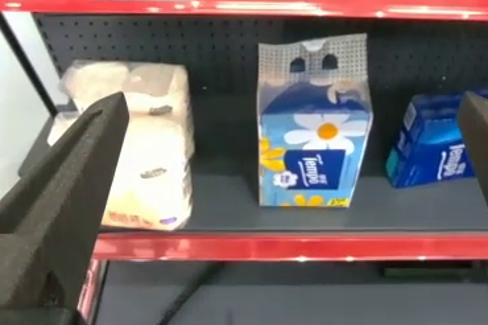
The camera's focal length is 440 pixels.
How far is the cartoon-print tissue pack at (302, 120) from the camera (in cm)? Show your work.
True size ≈ 13.1 cm
Edge pixels: (259, 120), (371, 120)
Size in pixels = 371 − 259 = 112 px
Depth = focal length × true size ÷ size in pixels = 440 × 13.1 ÷ 112 = 51.5 cm
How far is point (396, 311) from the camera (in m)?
0.931
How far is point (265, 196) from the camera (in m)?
0.622
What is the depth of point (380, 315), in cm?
92.5
